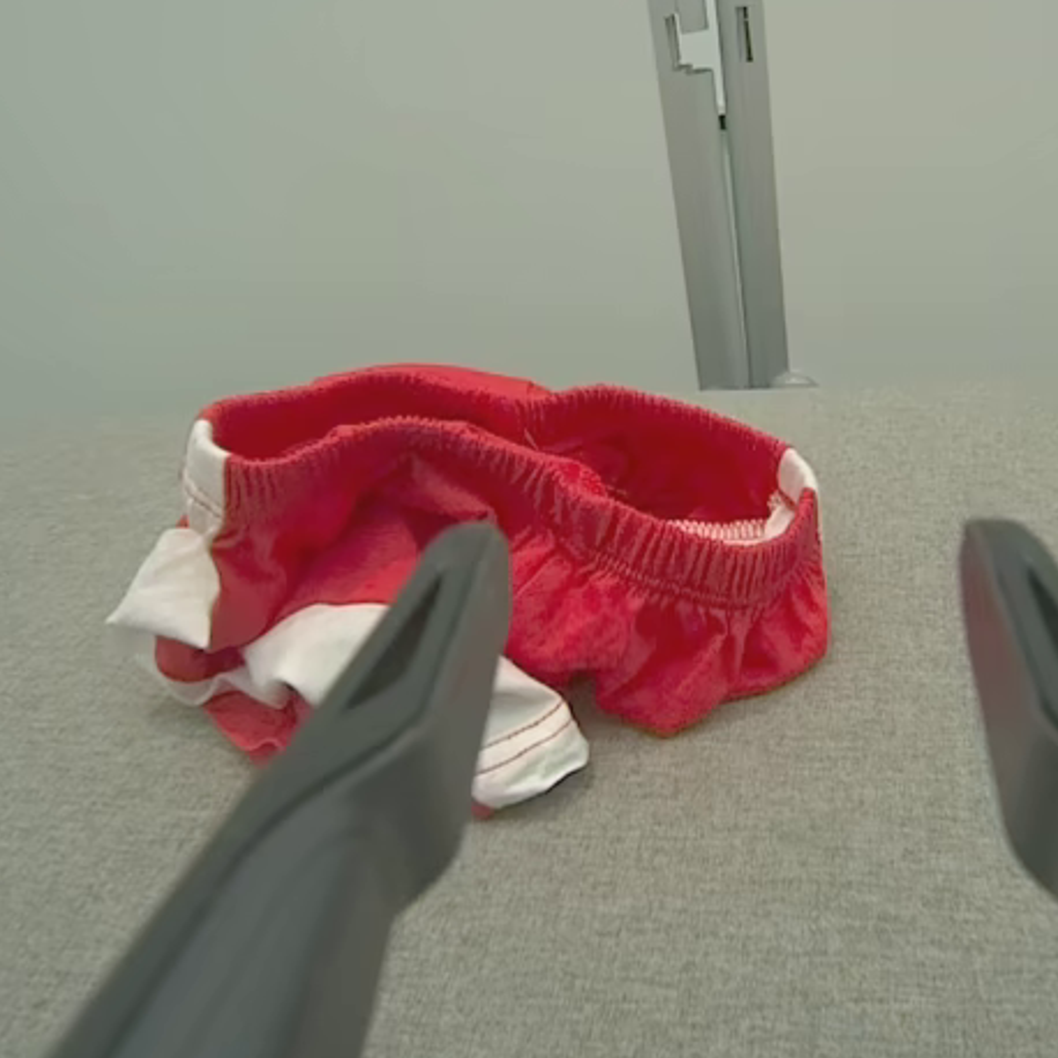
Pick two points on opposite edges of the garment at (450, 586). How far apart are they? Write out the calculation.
Physical span ≈ 19.2 cm
Edges: (152, 552), (828, 631)
Span in the image = √((828 - 152)² + (631 - 552)²) = 681 px
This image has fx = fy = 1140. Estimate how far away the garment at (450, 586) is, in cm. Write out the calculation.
Depth = focal length · physical span / span in the image = 1140 · 19.2 / 681 = 32.1 cm
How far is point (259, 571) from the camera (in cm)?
28.8
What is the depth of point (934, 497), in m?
0.41
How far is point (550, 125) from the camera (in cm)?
79.9
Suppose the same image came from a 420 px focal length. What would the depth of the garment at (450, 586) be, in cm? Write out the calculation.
Depth = focal length · physical span / span in the image = 420 · 19.2 / 681 = 11.8 cm
